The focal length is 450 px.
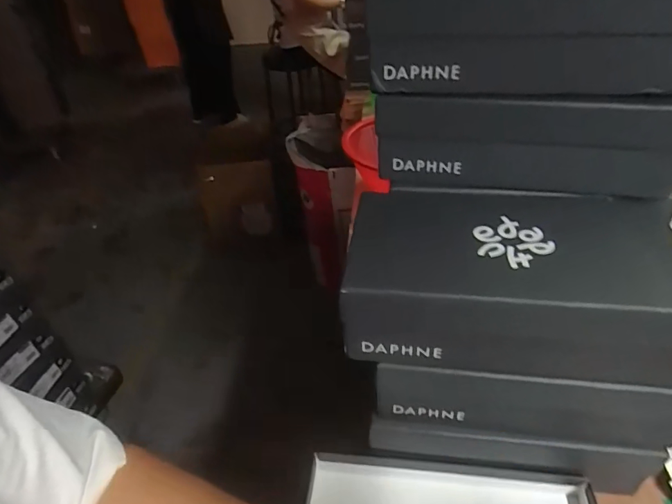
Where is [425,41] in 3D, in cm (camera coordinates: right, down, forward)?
(8.4, -19.9, 42.6)

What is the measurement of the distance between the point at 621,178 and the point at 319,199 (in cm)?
110.9

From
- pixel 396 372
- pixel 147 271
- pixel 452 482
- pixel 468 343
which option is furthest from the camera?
pixel 147 271

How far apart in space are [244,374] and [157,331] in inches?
16.77

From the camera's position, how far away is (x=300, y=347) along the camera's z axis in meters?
1.788

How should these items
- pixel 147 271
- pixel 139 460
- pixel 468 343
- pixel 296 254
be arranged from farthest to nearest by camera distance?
1. pixel 147 271
2. pixel 296 254
3. pixel 468 343
4. pixel 139 460

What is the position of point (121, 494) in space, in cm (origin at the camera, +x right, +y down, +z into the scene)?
(-14.6, 16.6, 31.0)

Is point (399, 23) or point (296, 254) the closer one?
point (399, 23)

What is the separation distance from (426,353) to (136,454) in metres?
0.246

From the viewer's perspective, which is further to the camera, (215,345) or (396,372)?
(215,345)

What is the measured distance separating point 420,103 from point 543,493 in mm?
448

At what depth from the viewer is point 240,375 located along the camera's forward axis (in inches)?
71.53

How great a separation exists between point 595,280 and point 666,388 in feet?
0.384

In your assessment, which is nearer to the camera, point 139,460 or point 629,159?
point 139,460

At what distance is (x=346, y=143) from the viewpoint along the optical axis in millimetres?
1025

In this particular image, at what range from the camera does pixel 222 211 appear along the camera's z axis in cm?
193.3

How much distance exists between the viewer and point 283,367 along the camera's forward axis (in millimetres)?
1795

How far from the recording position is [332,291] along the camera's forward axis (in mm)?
1683

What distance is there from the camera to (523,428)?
45.2cm

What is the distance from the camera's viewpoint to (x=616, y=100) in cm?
41.3

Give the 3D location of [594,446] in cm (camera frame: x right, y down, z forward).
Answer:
(26.3, 19.9, 44.9)

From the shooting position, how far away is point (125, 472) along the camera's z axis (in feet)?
1.035

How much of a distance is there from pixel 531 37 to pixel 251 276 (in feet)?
5.220
